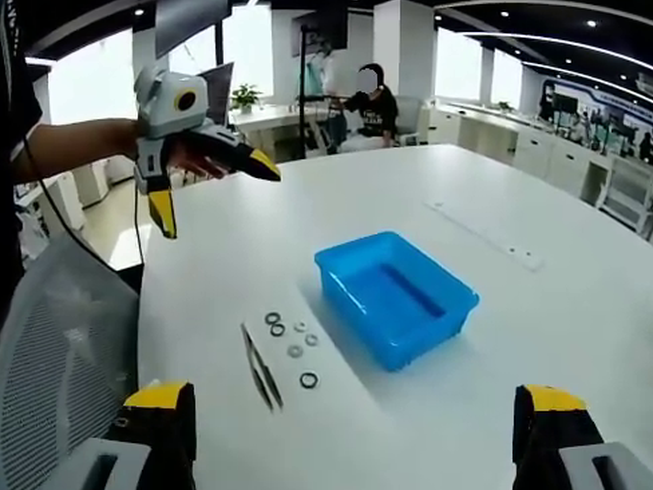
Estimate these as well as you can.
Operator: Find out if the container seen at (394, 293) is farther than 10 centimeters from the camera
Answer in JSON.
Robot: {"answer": true}
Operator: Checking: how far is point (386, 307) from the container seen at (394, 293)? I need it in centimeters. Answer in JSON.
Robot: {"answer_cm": 2.7}
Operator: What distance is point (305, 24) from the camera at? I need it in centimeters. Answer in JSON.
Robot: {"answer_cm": 153.3}
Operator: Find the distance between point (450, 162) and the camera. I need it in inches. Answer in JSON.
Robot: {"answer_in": 34.7}
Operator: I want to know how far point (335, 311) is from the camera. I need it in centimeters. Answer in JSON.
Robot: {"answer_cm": 33.3}
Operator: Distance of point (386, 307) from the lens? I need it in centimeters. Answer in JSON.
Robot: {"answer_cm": 33.2}
